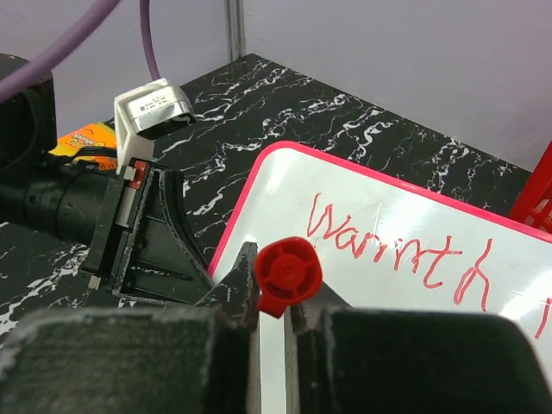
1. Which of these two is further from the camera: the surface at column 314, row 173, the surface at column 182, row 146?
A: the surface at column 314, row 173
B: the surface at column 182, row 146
B: the surface at column 182, row 146
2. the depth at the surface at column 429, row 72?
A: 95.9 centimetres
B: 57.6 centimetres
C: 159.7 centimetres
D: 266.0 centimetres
B: 57.6 centimetres
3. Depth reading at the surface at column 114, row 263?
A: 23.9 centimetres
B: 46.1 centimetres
A: 23.9 centimetres
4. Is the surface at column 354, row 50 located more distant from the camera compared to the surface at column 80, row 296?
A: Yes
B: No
A: Yes
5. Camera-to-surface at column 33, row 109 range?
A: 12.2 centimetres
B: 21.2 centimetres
B: 21.2 centimetres
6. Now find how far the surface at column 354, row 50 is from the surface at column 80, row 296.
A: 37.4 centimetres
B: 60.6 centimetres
B: 60.6 centimetres
